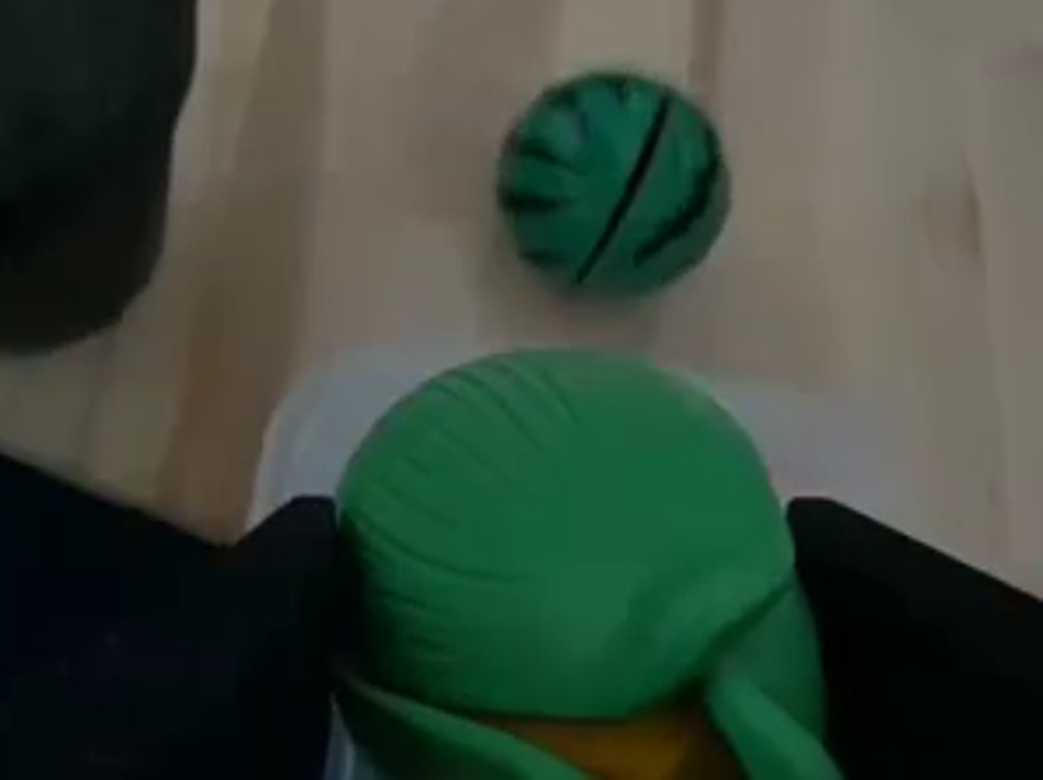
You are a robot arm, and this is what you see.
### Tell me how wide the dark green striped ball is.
A grasp on the dark green striped ball requires a jaw opening of about 60 mm.

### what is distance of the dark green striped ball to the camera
As far as I can tell, the dark green striped ball is 289 mm from the camera.

